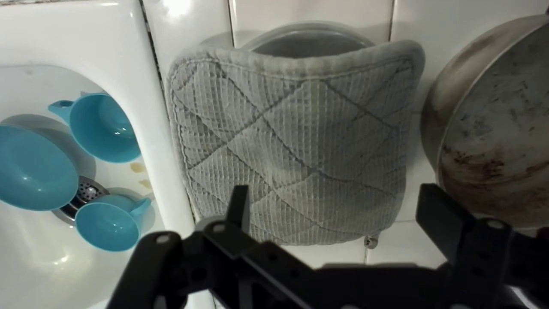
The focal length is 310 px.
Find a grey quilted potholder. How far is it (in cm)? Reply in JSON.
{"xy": [288, 141], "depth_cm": 18.2}
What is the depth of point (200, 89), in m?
0.19
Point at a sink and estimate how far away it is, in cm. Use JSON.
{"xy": [158, 171], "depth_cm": 26.7}
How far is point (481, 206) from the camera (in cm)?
25.0
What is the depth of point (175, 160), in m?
0.26
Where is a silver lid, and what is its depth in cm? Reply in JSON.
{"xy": [306, 43], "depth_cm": 19.7}
